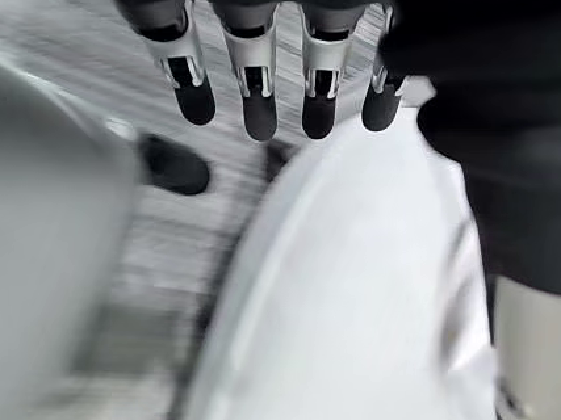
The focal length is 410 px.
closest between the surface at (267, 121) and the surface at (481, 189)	surface at (481, 189)
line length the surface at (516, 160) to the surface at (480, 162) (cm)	0.6
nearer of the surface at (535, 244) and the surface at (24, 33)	surface at (535, 244)
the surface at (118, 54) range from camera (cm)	53.3
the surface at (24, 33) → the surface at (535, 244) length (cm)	59.5
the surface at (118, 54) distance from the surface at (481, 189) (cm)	56.2
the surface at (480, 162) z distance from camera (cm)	6.1
